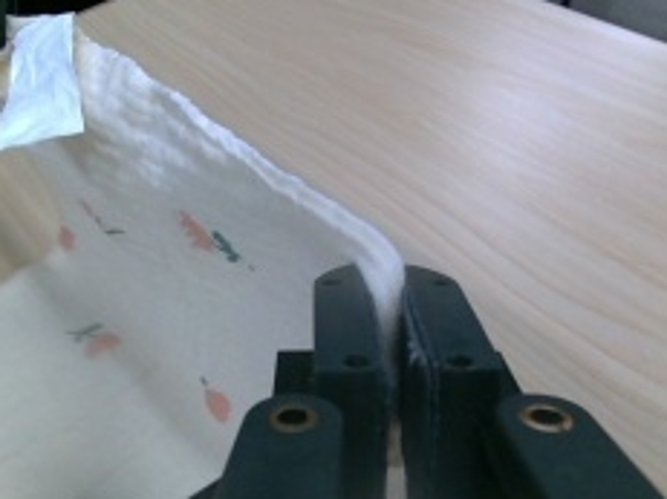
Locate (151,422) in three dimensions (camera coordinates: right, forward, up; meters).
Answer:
(-0.077, 0.261, -0.074)

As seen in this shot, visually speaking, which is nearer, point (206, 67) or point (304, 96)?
point (304, 96)

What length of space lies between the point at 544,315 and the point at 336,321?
220mm

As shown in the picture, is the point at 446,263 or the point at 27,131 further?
the point at 446,263

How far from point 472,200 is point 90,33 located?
0.375 metres

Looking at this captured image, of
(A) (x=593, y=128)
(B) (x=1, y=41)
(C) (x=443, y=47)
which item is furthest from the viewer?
(C) (x=443, y=47)

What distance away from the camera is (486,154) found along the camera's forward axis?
14.51 inches

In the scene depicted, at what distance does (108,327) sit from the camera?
0.984 feet

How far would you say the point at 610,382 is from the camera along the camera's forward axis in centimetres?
25.8

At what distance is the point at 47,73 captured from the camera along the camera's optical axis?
0.737ft

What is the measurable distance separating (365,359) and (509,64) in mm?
398

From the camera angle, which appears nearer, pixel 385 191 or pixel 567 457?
pixel 567 457

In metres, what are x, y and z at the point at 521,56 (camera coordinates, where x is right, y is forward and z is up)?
(0.129, 0.439, 0.133)

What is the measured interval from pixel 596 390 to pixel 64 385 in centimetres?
23.0

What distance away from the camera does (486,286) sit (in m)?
0.300

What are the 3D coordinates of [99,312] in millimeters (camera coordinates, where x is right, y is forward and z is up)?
(-116, 307, -32)

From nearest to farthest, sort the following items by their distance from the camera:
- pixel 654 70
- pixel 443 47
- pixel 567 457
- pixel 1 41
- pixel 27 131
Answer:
pixel 567 457, pixel 27 131, pixel 1 41, pixel 654 70, pixel 443 47

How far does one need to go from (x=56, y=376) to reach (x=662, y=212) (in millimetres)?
308

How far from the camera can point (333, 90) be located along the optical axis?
1.417 feet

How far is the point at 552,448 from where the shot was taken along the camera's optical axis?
62 mm

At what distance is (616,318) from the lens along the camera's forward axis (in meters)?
0.280

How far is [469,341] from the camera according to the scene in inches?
3.25

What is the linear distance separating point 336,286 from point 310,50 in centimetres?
40.7
